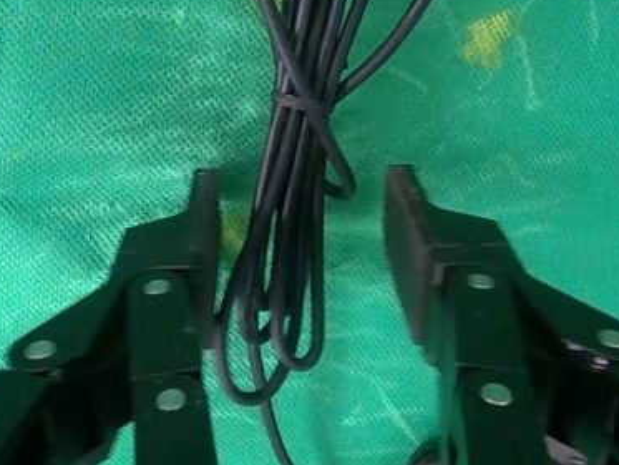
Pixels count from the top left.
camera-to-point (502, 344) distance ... 112 mm.
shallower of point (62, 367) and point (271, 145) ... Point (62, 367).
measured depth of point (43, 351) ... 110 mm.
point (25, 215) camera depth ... 158 mm.
